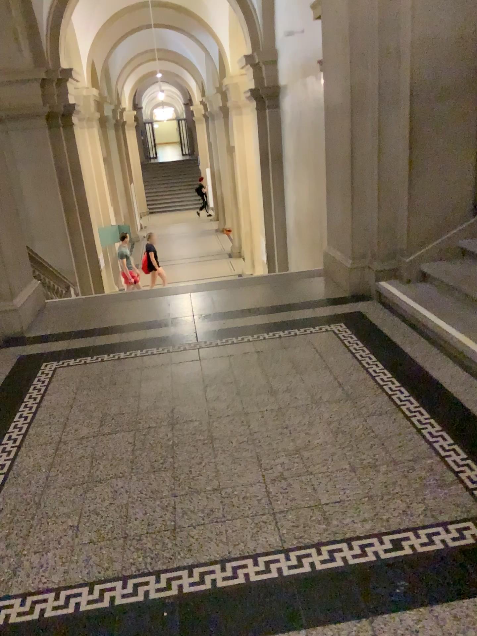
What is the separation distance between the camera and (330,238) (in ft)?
15.7

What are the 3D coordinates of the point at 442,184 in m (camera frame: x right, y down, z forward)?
(1.60, -1.00, 4.14)

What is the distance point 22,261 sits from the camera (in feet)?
15.6

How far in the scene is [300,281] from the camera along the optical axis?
4.76 m

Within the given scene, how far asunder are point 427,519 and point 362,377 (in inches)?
47.7

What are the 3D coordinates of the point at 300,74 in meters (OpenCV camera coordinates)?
(0.59, -2.20, 4.92)

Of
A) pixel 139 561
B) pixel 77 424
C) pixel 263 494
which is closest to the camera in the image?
pixel 139 561

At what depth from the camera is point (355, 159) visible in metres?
4.40

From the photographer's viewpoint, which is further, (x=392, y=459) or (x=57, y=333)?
(x=57, y=333)

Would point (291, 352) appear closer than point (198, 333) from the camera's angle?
Yes

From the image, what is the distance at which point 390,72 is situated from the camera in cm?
397

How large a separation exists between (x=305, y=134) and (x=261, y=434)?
329 cm

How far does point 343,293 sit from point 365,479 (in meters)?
2.49

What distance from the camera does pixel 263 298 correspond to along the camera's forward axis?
461 centimetres

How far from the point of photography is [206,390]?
10.6ft

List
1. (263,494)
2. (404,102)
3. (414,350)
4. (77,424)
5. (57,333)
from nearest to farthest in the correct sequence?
(263,494) → (77,424) → (414,350) → (404,102) → (57,333)

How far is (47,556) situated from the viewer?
2033 mm

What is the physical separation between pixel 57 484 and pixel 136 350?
5.13ft

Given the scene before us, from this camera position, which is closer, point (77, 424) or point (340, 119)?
point (77, 424)

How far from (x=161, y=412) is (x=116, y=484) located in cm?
65

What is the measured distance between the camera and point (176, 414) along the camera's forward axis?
2.98m

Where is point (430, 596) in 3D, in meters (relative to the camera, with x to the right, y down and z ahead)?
(0.62, 0.93, 1.71)

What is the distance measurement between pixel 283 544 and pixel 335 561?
0.69ft
